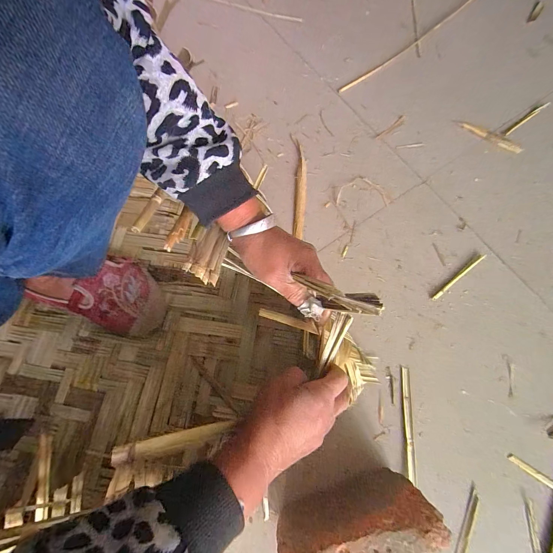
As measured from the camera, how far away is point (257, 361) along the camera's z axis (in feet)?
1.307

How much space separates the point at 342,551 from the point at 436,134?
0.661 m

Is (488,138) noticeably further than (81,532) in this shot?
Yes

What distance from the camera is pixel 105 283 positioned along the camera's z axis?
38.8 cm

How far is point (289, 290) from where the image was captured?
11.22 inches

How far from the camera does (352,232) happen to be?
0.468 metres

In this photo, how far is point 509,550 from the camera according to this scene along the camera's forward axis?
348 mm

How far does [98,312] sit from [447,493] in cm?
52.3

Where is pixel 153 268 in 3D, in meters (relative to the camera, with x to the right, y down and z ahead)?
(-0.193, -0.013, 0.439)

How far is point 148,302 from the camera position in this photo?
1.289ft

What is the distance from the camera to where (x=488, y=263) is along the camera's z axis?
0.464 m

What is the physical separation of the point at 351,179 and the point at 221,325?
0.338m

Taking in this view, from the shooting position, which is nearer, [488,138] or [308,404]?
[308,404]

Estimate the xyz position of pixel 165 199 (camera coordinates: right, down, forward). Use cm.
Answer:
(-18.8, -13.0, 47.1)

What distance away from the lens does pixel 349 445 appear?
37.4 centimetres

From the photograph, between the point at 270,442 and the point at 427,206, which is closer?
the point at 270,442

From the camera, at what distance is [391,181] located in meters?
0.501

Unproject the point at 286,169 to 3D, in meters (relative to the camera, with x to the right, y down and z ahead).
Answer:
(0.018, -0.192, 0.501)

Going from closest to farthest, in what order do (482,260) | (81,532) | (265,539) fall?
(81,532) → (265,539) → (482,260)

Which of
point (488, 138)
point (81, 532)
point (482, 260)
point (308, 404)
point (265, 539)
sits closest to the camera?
point (81, 532)

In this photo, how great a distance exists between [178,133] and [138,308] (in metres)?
0.242

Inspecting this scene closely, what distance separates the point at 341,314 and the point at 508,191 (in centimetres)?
47.1

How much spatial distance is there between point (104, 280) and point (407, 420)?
0.462 m
